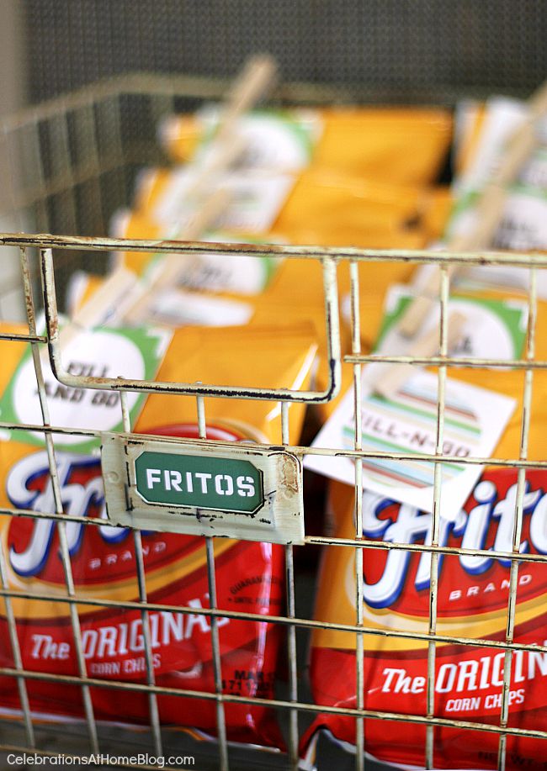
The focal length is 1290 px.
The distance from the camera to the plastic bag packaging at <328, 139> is 23.0 in.
